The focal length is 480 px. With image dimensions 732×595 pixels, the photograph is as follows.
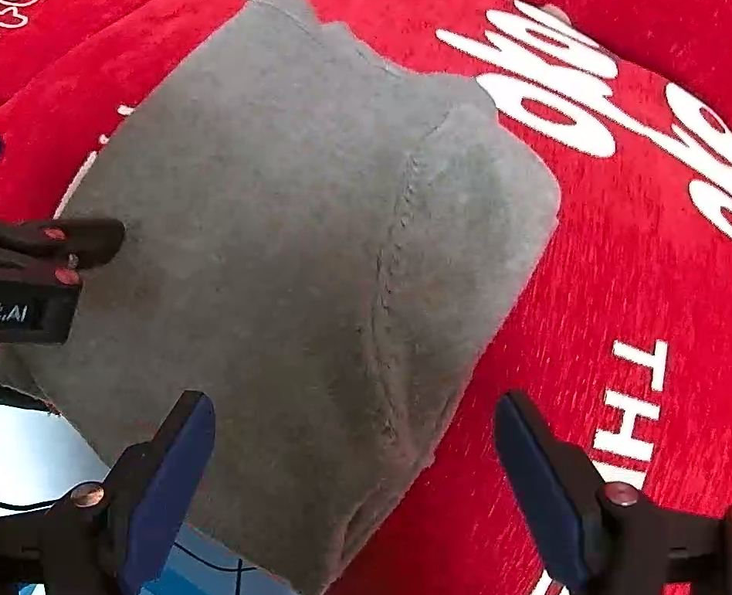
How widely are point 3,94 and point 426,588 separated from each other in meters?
0.461

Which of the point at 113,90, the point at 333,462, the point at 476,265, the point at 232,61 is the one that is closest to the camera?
the point at 333,462

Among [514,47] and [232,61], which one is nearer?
[232,61]

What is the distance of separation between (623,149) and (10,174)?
44.0 cm

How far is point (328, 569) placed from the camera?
5.91 inches

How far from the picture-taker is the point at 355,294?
183 mm

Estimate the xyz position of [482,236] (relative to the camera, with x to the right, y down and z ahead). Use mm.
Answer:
(50, -26, 198)

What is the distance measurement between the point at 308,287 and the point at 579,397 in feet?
0.477

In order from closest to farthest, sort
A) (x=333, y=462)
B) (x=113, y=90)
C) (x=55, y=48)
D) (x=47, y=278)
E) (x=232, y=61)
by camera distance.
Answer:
(x=47, y=278)
(x=333, y=462)
(x=232, y=61)
(x=113, y=90)
(x=55, y=48)

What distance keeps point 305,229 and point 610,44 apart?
40.3 centimetres

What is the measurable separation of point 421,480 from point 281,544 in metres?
0.075

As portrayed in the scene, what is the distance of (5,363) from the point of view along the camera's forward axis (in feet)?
0.581

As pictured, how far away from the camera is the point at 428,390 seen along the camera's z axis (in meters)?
0.170

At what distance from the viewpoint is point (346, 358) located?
0.172 m

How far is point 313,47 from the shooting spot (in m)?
0.245

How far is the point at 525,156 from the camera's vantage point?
0.222 metres

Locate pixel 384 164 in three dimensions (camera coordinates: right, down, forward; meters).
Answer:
(0.009, -0.061, 0.213)

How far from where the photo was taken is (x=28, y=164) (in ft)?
0.803

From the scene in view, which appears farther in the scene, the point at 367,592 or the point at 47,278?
the point at 367,592

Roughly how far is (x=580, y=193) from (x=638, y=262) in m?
0.057

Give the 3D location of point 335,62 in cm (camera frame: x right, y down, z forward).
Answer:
(-1.7, -13.1, 24.3)

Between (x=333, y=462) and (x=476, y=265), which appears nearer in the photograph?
(x=333, y=462)

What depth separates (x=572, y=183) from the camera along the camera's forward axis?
0.278 metres
